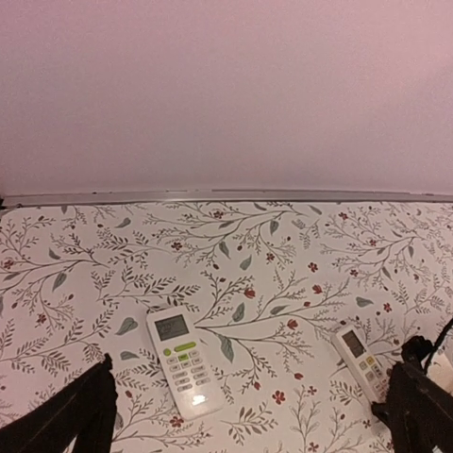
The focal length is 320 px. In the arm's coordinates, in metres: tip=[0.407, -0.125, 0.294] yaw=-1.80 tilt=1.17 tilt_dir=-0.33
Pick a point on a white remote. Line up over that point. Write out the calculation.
White remote: at (198, 395)
Spot straight below the gripper: (190, 431)
Offset right in the picture ≈ 0.006 m
Offset up in the picture ≈ 0.041 m
Picture right, in the arm's axes = (cos(yaw), sin(yaw)) = (cos(-1.80), sin(-1.80)) = (-0.227, -0.974)
Picture up, in the arm's axes = (-sin(yaw), cos(yaw)) = (0.974, -0.227)
Move = offset right × picture right + offset up × picture up = 0.006 × (-0.227, -0.974) + 0.041 × (0.974, -0.227) = (0.039, -0.015) m
Goal = tip + move = (0.407, -0.125) + (0.039, -0.015) = (0.446, -0.140) m
Length of the move = √(0.039² + (-0.015)²) = 0.042 m
Lined up before moving (within 0.02 m)? 0.042 ≥ 0.02, so no
